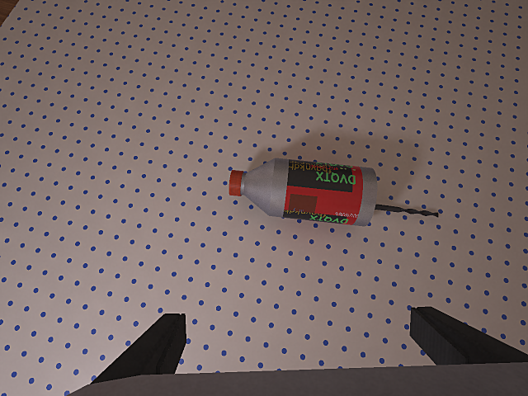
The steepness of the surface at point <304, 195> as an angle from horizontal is 28°.
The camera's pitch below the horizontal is 73°.
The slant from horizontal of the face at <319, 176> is 9°.
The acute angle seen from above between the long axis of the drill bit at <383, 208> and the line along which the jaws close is 9°.
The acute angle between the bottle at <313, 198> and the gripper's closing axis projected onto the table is 8°.
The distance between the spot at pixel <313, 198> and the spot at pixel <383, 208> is 11 cm.
